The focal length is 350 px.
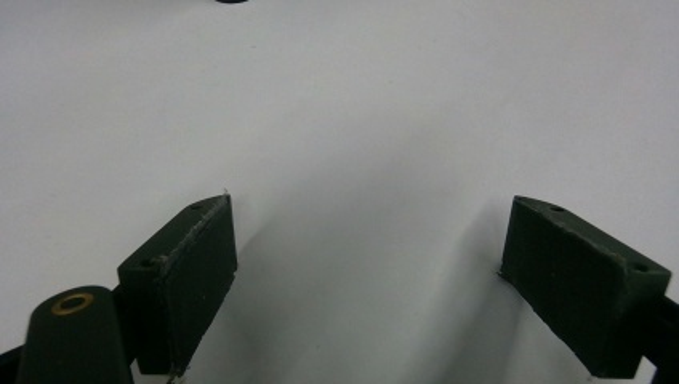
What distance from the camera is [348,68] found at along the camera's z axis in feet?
0.496

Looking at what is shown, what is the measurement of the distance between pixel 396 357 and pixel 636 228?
9.3 cm

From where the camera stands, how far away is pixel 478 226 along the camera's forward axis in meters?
0.117

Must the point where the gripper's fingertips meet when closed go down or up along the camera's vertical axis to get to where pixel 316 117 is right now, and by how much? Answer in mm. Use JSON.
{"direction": "up", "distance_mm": 37}

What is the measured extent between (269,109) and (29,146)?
0.303 feet

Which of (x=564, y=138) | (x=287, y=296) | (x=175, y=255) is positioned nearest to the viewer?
(x=175, y=255)

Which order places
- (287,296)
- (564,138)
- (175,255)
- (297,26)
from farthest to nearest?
1. (297,26)
2. (564,138)
3. (287,296)
4. (175,255)

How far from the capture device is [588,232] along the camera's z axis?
0.069 metres

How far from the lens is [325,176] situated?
0.126 meters

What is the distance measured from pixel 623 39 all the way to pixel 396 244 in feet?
0.491

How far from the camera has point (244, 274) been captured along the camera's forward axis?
0.363 ft

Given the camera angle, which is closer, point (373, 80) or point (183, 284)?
point (183, 284)

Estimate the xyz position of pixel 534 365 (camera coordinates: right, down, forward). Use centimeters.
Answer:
(5.4, 4.8, 9.5)

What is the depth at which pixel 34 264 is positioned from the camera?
0.364ft

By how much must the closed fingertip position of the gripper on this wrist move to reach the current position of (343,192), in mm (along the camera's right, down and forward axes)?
(-8, -7, 10)

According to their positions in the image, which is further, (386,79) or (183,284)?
(386,79)

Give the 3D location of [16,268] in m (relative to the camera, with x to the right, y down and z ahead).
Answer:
(-0.103, 0.024, 0.111)

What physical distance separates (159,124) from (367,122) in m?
0.083

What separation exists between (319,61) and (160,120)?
0.070 meters

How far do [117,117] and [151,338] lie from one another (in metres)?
0.109

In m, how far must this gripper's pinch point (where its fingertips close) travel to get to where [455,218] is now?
0.030

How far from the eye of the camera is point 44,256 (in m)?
0.112

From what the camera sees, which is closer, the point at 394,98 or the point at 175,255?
the point at 175,255

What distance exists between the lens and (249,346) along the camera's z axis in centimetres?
10.1

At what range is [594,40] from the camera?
0.522ft

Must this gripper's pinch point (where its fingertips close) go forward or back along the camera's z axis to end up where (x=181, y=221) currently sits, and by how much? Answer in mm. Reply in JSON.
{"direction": "back", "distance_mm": 36}

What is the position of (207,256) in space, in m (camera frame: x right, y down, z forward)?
(-0.030, 0.015, 0.078)
